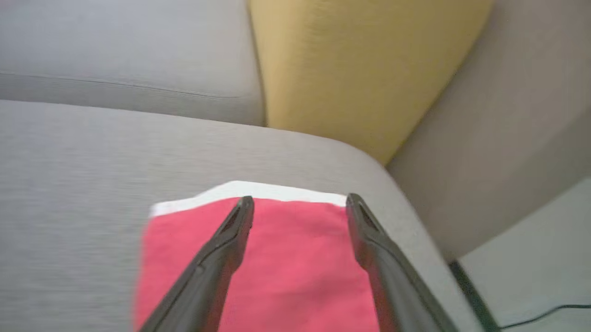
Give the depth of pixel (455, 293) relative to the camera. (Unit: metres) Approx. 0.229 m.
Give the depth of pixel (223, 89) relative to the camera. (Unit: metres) Approx. 0.445 m.
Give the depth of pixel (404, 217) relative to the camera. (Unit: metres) Approx. 0.287 m.
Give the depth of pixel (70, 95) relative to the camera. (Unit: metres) Approx. 0.357 m.
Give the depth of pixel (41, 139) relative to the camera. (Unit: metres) Approx. 0.204 m.
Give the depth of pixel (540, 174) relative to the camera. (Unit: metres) Approx. 0.383 m.
